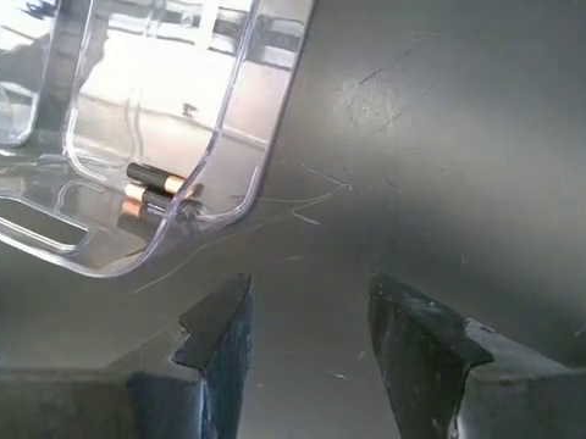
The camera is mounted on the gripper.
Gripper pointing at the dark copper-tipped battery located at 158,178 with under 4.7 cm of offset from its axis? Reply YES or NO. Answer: NO
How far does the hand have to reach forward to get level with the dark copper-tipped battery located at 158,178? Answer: 14.4 cm
